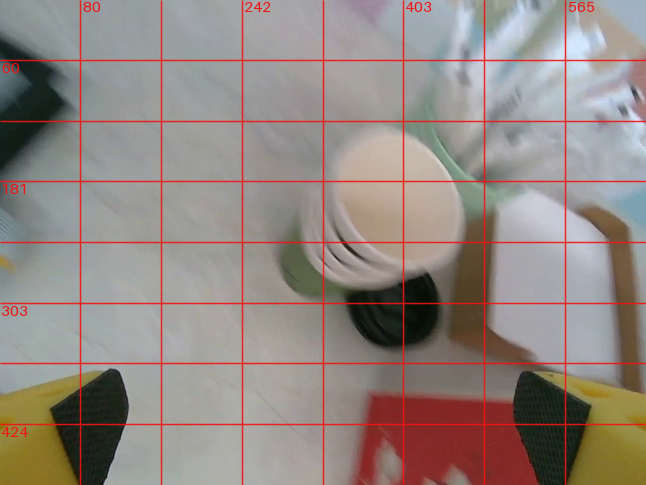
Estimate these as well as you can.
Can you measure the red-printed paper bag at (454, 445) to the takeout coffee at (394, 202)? 0.154 metres
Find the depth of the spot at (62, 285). 0.288 metres
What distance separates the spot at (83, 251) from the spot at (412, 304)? 0.282 metres
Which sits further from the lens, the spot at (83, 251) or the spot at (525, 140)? The spot at (83, 251)
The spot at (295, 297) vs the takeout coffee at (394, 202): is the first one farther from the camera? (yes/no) Yes
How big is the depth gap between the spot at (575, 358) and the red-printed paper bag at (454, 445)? 0.158 metres
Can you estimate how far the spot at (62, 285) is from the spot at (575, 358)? 0.469 metres
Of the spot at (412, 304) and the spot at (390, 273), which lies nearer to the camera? The spot at (390, 273)
